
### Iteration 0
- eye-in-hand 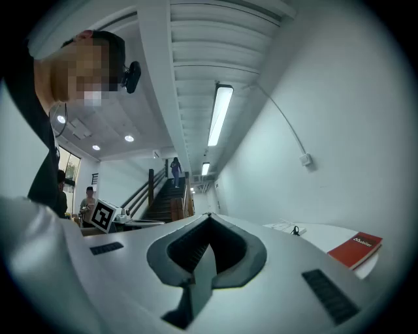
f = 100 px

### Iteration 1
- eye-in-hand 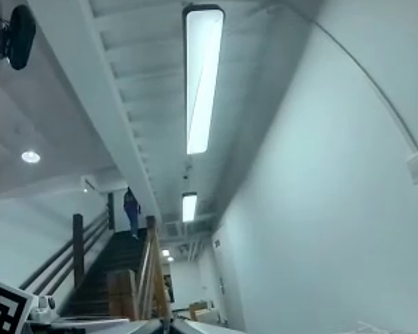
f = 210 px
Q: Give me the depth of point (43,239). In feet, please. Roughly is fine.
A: About 7 feet
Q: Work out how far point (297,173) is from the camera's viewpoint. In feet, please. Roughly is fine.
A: About 5 feet
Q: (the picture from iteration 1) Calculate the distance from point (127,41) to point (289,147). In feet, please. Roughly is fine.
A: About 4 feet
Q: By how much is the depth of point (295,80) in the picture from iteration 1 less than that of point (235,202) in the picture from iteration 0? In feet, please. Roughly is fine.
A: 4 feet
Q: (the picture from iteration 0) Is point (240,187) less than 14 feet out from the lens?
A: Yes
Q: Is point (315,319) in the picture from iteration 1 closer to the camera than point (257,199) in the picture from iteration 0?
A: Yes
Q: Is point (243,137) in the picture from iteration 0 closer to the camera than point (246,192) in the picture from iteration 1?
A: Yes
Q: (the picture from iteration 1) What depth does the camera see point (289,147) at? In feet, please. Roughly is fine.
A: About 5 feet
